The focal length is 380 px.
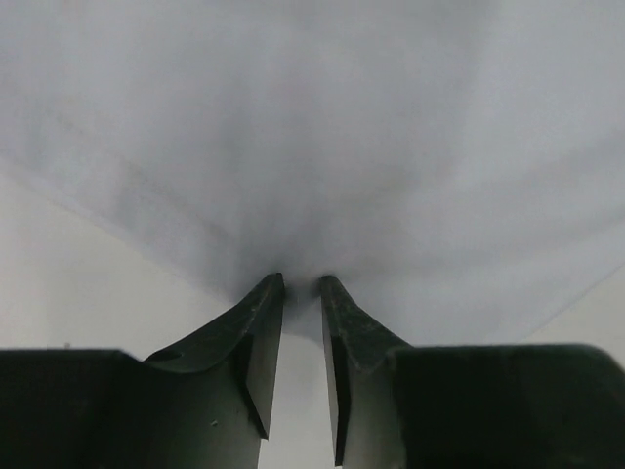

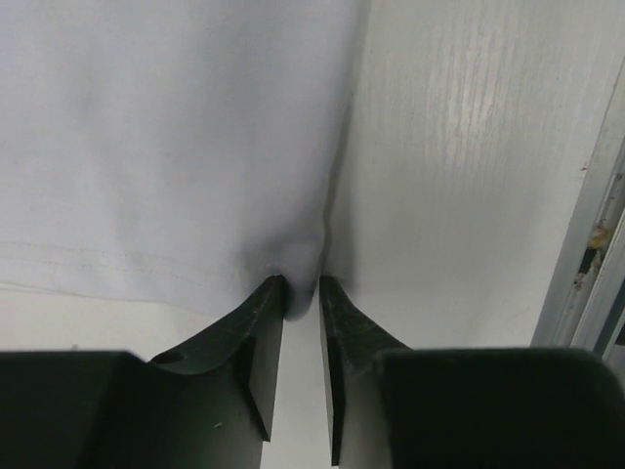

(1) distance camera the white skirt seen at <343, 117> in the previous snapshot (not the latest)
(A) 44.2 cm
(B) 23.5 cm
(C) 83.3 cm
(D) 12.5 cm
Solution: D
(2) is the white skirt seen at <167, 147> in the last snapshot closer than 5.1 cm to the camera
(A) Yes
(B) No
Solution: B
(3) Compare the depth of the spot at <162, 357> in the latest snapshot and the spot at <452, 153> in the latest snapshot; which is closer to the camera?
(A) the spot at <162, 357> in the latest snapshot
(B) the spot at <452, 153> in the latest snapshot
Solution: A
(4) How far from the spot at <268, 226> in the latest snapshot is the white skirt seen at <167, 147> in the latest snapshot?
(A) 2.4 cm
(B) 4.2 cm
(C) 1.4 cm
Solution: B
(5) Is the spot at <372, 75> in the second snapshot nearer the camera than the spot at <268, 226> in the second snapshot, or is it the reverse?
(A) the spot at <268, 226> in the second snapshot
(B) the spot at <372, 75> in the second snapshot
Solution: B
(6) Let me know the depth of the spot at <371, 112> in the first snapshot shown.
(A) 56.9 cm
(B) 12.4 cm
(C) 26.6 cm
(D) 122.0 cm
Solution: B
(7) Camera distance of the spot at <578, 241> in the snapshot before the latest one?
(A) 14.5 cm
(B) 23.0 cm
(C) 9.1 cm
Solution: A
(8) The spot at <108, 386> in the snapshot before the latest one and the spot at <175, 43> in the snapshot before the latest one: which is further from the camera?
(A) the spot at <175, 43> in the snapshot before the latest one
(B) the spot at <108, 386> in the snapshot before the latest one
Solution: A
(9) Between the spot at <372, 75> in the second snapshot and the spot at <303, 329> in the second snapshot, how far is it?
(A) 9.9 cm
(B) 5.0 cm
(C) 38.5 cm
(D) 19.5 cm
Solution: A
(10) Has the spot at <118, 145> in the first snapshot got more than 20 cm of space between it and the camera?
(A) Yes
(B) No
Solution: B
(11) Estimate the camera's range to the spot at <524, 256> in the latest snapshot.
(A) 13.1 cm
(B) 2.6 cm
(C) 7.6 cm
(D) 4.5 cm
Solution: A
